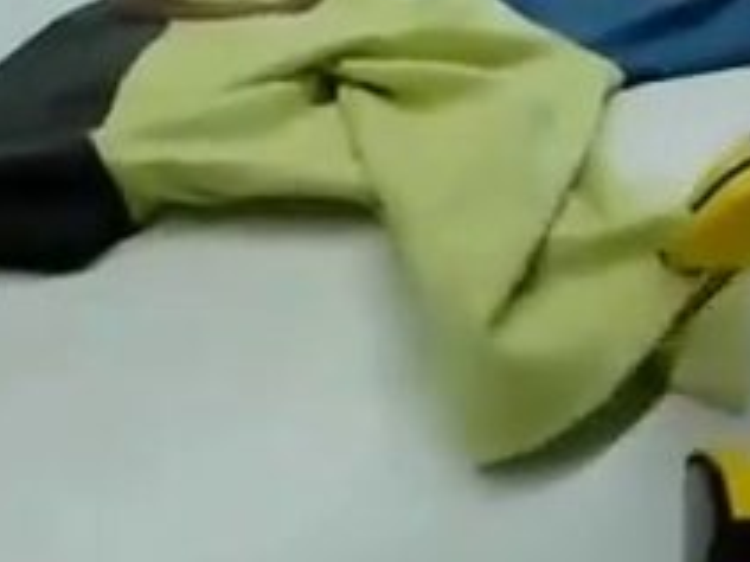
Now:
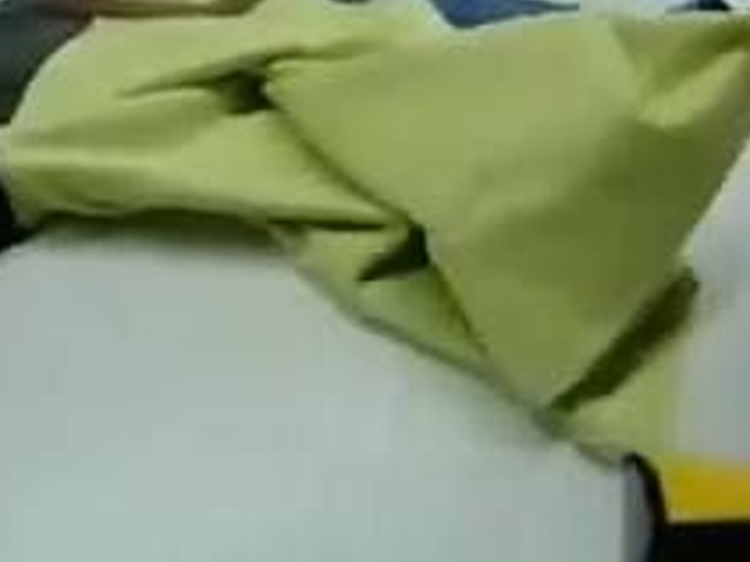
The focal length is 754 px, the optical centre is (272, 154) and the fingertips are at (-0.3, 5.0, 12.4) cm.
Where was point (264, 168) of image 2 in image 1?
[359, 153]
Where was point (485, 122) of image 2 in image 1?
[552, 102]
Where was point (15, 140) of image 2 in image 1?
[120, 138]
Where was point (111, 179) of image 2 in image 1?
[217, 170]
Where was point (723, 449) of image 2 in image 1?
out of view
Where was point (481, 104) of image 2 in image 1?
[547, 85]
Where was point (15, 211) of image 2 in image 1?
[129, 205]
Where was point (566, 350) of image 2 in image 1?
[640, 318]
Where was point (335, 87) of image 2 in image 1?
[413, 73]
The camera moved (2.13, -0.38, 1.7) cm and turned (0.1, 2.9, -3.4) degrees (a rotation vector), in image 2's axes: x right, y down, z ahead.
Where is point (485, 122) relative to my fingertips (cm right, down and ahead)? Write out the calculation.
In image 1: (552, 102)
Lens distortion: too large to triangulate
Estimated depth ≈ 24.9 cm
Right of the camera ≈ 7.2 cm
Down from the camera ≈ -1.1 cm
From the fingertips = (right, down, depth) - fingertips = (7.2, -1.1, 24.9) - (-0.3, 5.0, 12.4) = (7.5, -6.1, 12.5) cm
Between the fingers? no
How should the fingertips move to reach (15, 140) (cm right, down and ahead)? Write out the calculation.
In image 1: (120, 138)
Lens distortion: too large to triangulate
Estimated depth ≈ 24.9 cm
Right of the camera ≈ -8.8 cm
Down from the camera ≈ -0.5 cm
From the fingertips = (right, down, depth) - fingertips = (-8.8, -0.5, 24.9) - (-0.3, 5.0, 12.4) = (-8.5, -5.5, 12.5) cm
Between the fingers? no
